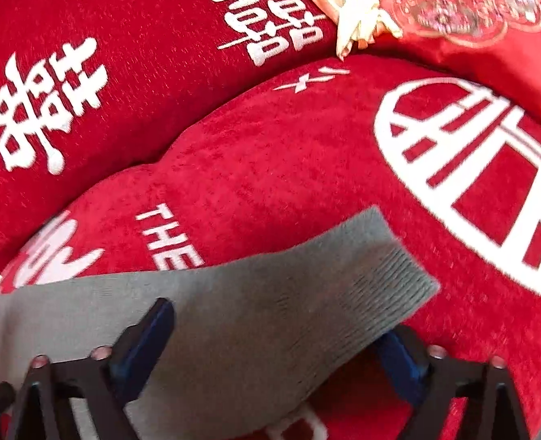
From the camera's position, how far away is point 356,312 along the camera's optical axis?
0.101 meters

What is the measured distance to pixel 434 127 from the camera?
16.9cm

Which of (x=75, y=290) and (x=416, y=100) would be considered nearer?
(x=75, y=290)

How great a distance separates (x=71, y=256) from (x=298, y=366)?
0.231 m

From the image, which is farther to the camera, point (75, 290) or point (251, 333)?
point (75, 290)

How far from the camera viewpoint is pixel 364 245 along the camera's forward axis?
0.402 ft

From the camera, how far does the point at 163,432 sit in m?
0.082

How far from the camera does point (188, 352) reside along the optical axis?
118mm

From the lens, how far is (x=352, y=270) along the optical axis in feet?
0.382

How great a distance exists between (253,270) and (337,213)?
6.2 centimetres

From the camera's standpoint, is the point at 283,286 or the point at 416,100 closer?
the point at 283,286

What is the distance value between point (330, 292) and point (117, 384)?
101mm

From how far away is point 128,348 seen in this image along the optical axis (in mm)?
71

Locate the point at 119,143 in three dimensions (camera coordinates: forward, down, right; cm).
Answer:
(27.6, -10.4, -19.9)

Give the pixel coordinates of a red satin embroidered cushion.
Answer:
[476, 8]

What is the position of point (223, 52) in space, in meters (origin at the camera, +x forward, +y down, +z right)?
(0.281, -0.229, -0.063)

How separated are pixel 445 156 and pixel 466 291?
0.102 meters

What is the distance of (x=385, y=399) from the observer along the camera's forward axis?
0.280 ft

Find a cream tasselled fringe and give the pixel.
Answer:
(338, 4)
